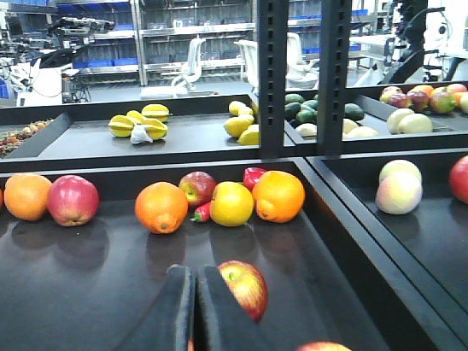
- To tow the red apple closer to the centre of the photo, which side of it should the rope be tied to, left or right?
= right
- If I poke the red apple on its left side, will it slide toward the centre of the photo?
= yes
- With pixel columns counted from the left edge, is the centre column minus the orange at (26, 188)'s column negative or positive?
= positive
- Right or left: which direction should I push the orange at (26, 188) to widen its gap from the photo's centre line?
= left
